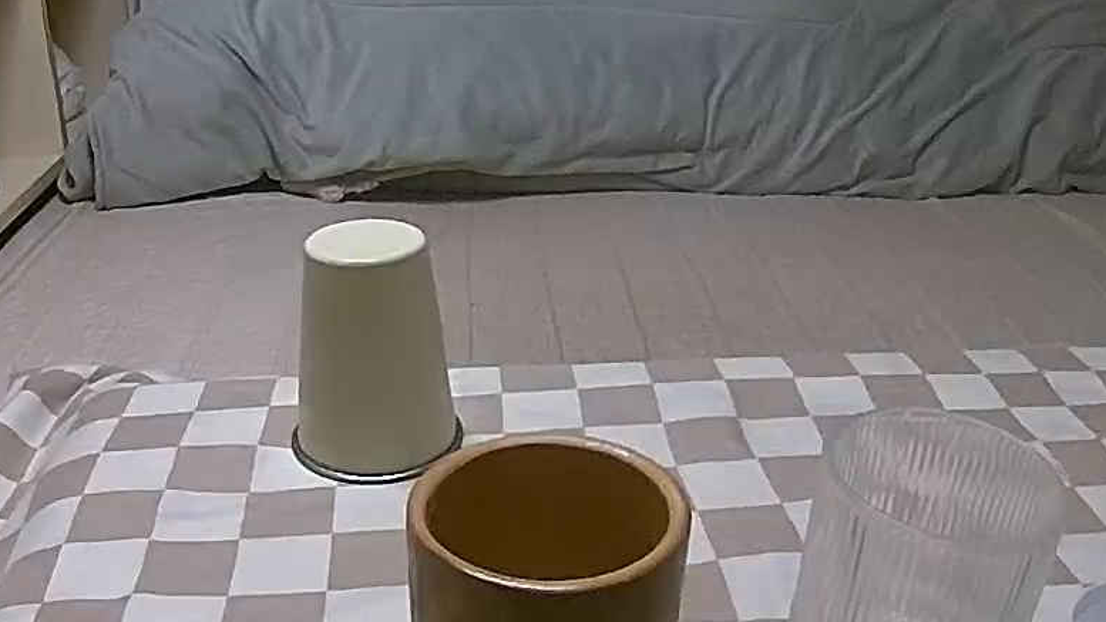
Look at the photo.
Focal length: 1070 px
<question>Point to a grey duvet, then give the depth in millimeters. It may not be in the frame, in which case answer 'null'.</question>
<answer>(763, 32), 1064 millimetres</answer>
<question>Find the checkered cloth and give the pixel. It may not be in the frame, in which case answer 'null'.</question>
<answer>(194, 544)</answer>
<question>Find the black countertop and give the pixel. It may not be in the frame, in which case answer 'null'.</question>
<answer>null</answer>
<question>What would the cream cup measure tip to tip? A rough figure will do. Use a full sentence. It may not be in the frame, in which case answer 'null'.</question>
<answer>From one end to the other, the cream cup is roughly 121 millimetres.</answer>
